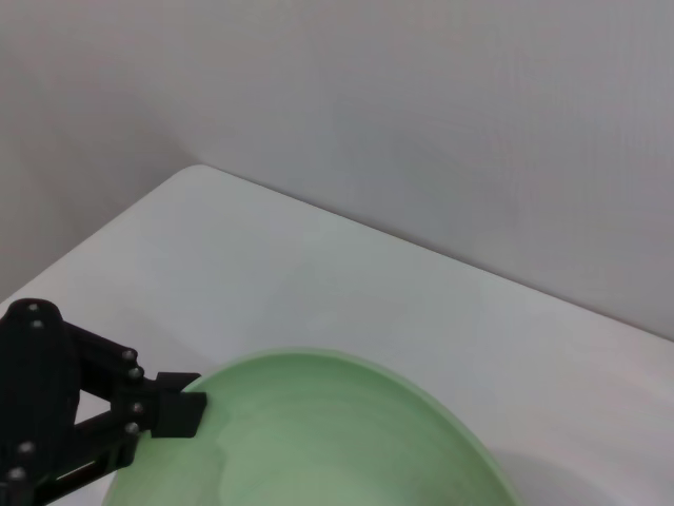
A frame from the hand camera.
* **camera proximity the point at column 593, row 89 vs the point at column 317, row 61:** The point at column 593, row 89
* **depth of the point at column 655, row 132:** 33.2 centimetres
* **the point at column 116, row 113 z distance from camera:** 72.7 centimetres
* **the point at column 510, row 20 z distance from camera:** 33.3 centimetres
